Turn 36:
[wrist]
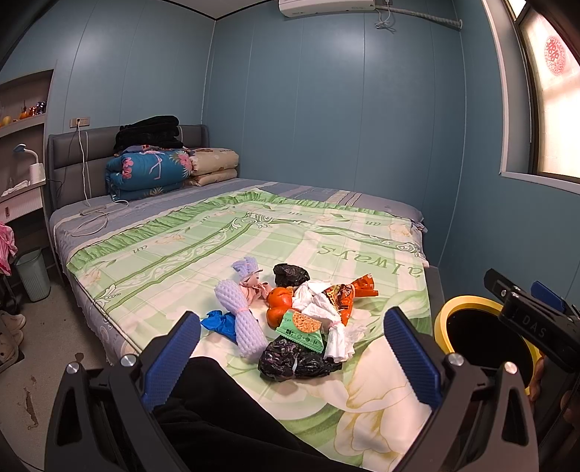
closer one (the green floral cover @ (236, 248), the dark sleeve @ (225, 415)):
the dark sleeve
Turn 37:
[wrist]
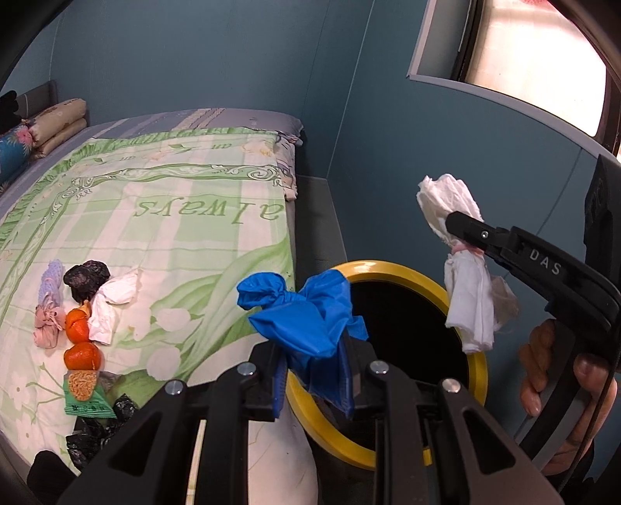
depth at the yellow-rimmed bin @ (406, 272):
33.4 cm
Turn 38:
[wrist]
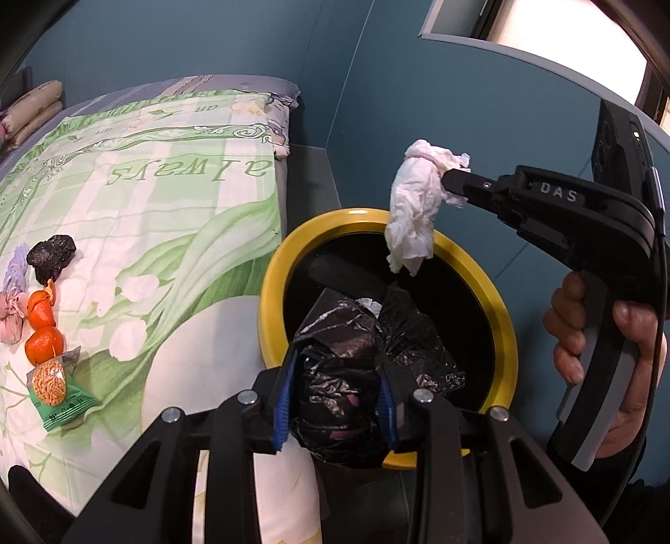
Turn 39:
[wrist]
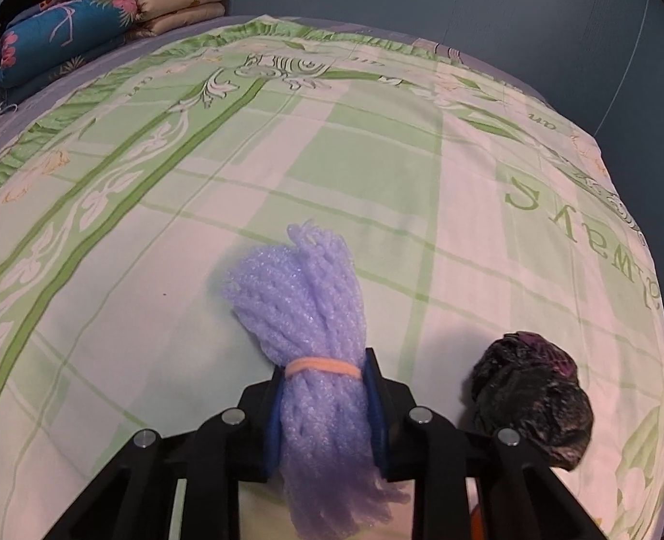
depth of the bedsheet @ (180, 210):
19.0 cm
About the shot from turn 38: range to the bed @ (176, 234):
29.0 cm
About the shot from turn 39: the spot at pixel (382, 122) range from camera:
29.0 cm
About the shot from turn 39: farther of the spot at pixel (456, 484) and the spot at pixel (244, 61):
the spot at pixel (244, 61)
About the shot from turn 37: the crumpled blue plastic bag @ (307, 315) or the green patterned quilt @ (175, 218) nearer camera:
the crumpled blue plastic bag
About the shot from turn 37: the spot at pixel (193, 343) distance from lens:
26.6 cm
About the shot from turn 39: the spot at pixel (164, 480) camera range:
5.0 cm
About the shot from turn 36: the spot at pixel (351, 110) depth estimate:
167.0 cm
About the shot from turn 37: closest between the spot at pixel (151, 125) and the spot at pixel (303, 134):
the spot at pixel (151, 125)
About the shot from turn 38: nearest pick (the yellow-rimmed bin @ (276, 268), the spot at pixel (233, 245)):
the yellow-rimmed bin @ (276, 268)
